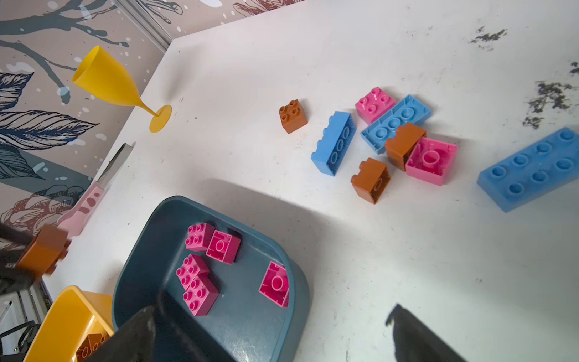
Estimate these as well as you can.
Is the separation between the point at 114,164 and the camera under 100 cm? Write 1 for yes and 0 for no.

1

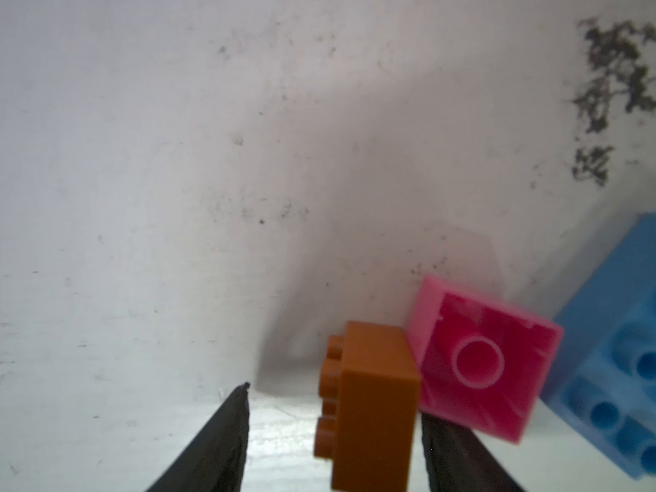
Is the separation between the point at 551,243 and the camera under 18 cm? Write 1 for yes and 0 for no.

1

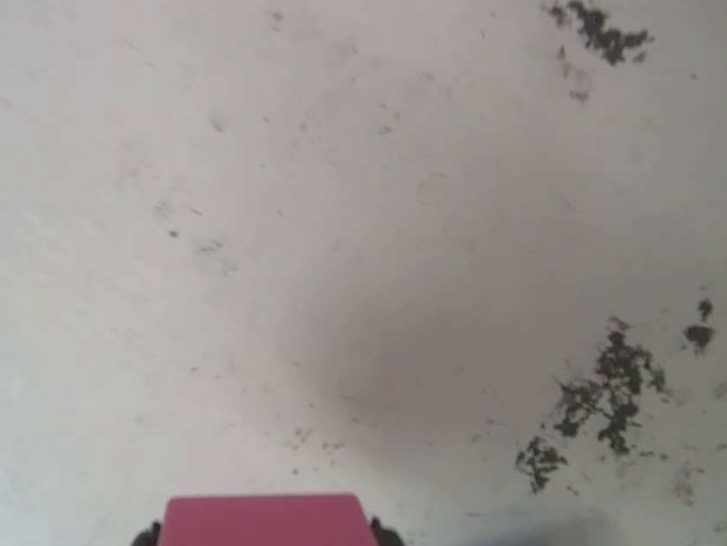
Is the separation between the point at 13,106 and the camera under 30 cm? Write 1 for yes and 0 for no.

1

